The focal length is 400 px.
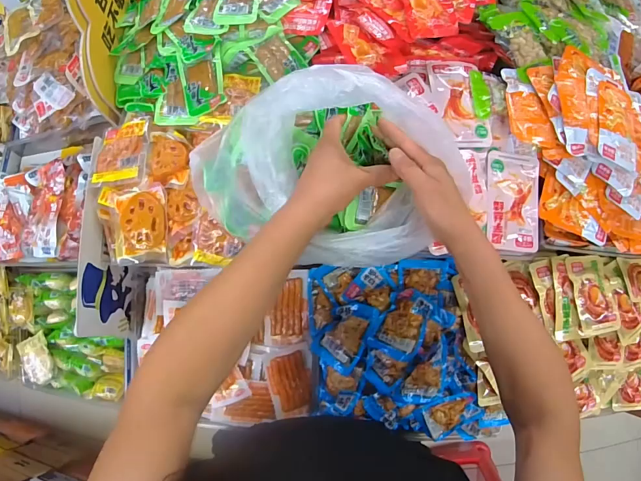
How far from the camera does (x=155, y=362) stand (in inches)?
11.53

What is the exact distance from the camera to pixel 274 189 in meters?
0.42

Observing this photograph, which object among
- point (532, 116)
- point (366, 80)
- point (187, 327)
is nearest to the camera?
point (187, 327)

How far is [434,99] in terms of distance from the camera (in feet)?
1.63

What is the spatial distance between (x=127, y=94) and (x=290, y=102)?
298 millimetres

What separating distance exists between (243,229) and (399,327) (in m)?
0.24

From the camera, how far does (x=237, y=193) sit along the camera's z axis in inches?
17.42

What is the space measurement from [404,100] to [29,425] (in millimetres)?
2135

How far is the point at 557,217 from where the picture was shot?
0.47 m

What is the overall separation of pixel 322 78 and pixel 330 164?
84 mm

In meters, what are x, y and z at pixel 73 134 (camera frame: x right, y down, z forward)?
(-0.472, -0.216, 0.653)

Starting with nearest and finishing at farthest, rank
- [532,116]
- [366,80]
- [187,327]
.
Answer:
[187,327] → [366,80] → [532,116]

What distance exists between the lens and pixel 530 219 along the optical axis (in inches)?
18.53

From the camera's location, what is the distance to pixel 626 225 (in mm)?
442

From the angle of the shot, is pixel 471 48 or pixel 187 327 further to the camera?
pixel 471 48

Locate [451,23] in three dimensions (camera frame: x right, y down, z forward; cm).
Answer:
(17.9, -28.7, 45.6)

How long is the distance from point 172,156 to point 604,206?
1.926 ft

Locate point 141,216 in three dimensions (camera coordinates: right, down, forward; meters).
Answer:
(-0.233, -0.034, 0.488)

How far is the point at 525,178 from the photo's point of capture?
1.567 ft

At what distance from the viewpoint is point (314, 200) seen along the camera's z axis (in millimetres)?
362

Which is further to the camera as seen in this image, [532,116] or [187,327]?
[532,116]

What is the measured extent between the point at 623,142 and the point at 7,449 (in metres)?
2.12

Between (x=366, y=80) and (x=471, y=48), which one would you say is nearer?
(x=366, y=80)
